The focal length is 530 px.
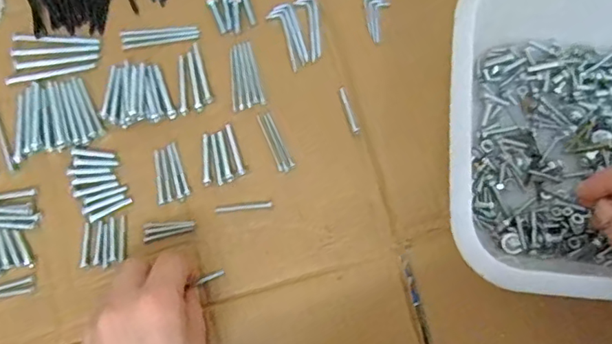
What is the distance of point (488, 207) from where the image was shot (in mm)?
382

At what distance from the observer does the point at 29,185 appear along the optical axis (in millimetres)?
394

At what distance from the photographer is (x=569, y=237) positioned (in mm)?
373

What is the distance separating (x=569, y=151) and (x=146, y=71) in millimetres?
323

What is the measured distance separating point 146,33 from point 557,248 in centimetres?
34.4

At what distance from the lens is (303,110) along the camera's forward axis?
0.405m

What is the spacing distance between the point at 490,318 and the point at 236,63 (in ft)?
0.875

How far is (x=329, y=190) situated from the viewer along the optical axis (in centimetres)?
39.8

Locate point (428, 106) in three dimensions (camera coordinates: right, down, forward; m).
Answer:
(0.092, -0.049, 0.399)

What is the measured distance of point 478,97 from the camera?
398mm

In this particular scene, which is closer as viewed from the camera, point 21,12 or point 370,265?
point 370,265

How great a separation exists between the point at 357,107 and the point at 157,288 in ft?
0.647

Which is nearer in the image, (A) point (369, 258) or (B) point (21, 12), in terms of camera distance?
(A) point (369, 258)

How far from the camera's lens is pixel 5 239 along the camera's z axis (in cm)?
38.6

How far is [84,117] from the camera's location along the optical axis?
0.404 metres

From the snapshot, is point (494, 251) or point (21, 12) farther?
point (21, 12)

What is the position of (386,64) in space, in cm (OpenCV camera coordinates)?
(6.2, -8.3, 41.0)

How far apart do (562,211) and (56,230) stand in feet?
1.202

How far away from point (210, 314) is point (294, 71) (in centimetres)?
19.1

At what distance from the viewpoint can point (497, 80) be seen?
0.399 m

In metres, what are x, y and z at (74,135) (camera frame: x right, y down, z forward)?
(-0.174, -0.028, 0.400)
